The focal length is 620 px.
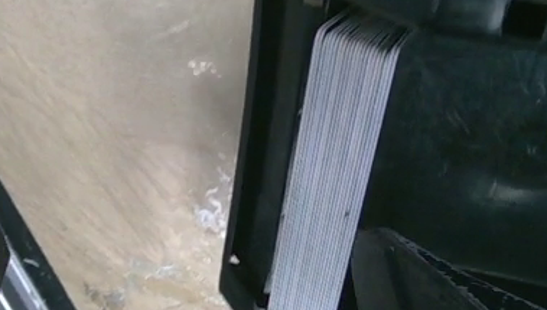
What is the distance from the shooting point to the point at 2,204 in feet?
0.830

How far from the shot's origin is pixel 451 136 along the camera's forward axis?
204 millimetres

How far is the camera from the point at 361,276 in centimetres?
14.4

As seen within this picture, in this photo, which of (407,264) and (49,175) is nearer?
(407,264)

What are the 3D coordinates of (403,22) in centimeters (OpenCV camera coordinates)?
(2.4, -2.5, 12.0)

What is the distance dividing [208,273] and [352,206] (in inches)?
4.17

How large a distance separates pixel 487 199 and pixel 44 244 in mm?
174

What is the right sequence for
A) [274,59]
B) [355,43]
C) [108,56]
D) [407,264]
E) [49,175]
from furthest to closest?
1. [49,175]
2. [108,56]
3. [274,59]
4. [355,43]
5. [407,264]

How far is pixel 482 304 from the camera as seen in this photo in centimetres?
9.8

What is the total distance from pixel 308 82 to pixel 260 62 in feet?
0.082

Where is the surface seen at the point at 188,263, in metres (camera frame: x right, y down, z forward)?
(-0.035, 0.043, 0.248)

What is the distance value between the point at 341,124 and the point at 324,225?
29 millimetres

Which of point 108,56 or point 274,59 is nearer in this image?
point 274,59

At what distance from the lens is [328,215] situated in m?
0.161

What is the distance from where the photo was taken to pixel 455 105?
0.200m

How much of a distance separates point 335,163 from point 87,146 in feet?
0.379

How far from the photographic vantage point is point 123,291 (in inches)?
10.22

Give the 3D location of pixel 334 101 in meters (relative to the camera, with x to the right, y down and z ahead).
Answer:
(0.014, -0.013, 0.148)

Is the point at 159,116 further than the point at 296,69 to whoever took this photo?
Yes

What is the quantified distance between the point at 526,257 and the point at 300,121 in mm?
107

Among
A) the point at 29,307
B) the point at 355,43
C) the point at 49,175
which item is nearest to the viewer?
the point at 355,43

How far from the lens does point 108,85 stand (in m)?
0.218

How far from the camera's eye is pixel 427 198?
0.215 meters
